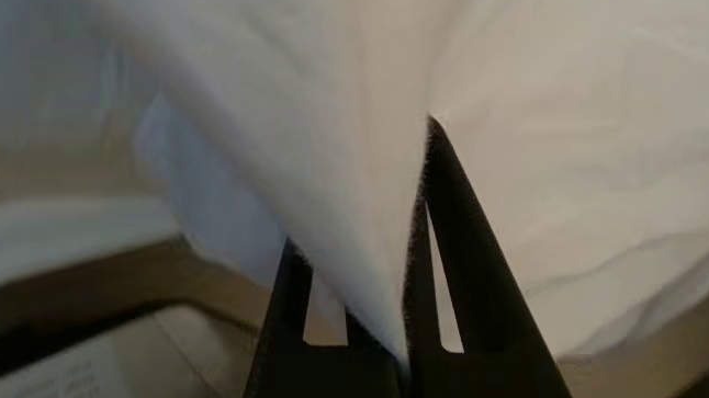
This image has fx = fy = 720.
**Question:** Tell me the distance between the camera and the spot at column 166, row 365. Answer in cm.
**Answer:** I'd say 56.0cm.

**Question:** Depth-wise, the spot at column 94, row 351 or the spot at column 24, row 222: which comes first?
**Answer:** The spot at column 24, row 222 is closest.

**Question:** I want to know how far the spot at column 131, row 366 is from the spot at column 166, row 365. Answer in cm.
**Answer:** Approximately 2.8cm.

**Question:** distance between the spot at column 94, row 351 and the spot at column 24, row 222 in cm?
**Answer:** Just about 15.2cm.

